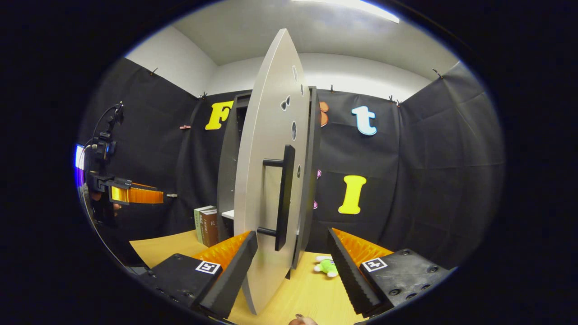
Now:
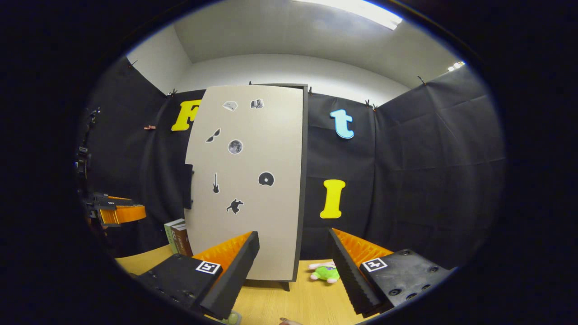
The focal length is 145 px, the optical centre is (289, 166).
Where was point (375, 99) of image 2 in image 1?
[398, 94]
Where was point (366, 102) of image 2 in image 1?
[390, 97]
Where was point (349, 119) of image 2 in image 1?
[372, 115]
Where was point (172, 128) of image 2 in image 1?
[206, 127]
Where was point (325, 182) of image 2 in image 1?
[345, 178]
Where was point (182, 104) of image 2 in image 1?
[213, 105]
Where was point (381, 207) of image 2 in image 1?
[401, 206]
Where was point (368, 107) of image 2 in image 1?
[391, 102]
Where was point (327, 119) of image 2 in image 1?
[348, 116]
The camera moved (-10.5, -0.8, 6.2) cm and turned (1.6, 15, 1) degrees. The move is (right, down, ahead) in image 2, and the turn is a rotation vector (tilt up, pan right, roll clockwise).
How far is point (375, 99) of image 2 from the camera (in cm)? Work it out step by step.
In image 1: (398, 94)
Lens distortion: too large to triangulate
Estimated depth ≈ 115.4 cm
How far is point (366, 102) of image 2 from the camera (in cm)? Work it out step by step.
In image 1: (390, 97)
Lens distortion: too large to triangulate
Estimated depth ≈ 111.8 cm
